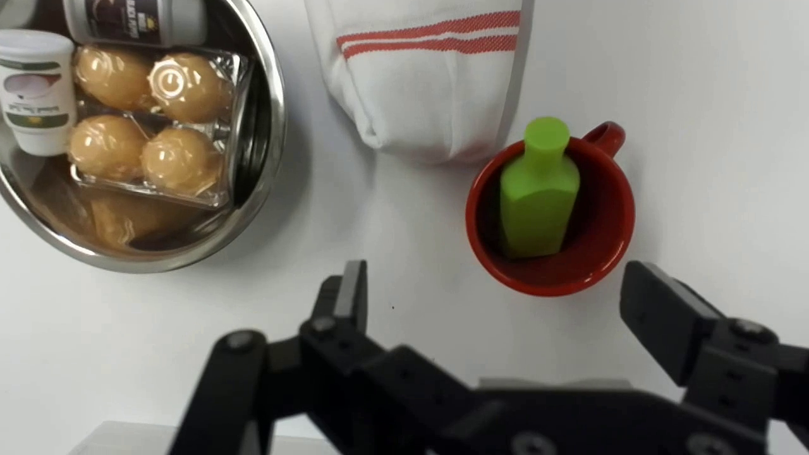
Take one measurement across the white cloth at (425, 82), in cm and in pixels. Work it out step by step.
True span ~ 13.5 cm
Opposite edges: (324, 82), (521, 82)
Span in pixels = 521 - 324 = 197 px
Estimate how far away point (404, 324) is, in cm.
36.0
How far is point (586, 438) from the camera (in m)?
0.084
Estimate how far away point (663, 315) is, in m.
0.136
